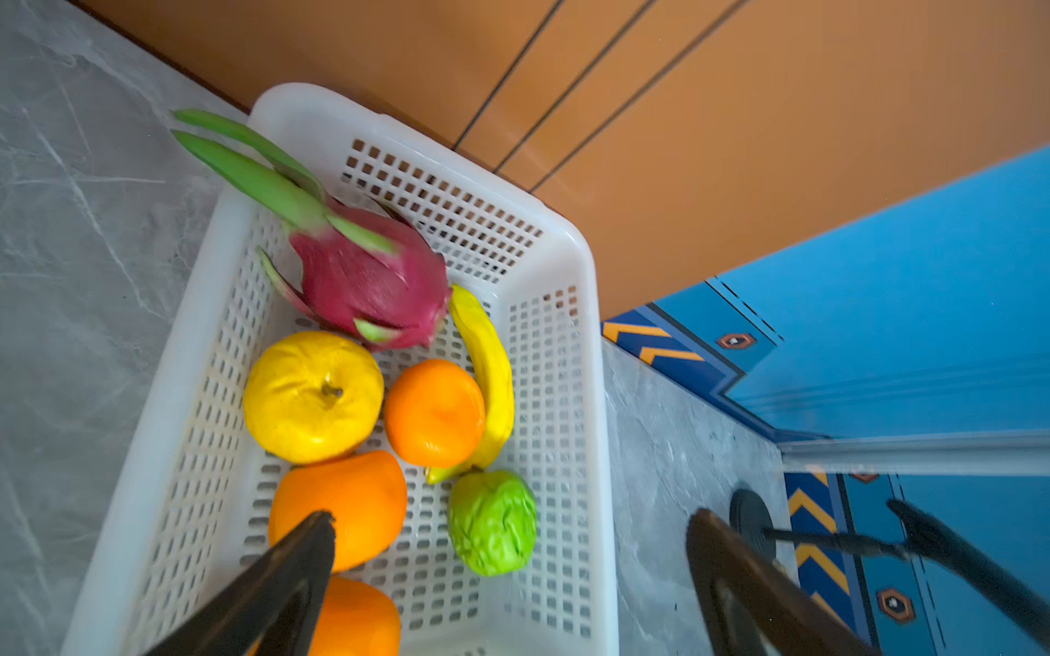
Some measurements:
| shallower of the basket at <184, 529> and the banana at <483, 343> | the basket |
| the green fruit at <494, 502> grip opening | 63 mm |
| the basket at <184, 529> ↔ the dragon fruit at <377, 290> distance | 141 mm |
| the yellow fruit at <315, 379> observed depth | 209 mm |
